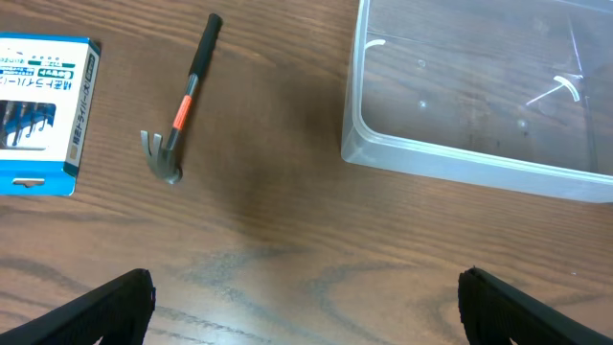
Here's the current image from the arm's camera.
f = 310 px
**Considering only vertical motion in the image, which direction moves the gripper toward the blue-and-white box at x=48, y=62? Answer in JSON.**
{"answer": "up"}

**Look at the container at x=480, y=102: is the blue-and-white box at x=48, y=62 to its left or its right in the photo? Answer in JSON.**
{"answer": "left"}

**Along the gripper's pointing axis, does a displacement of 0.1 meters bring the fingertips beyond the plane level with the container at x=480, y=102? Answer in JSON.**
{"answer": false}

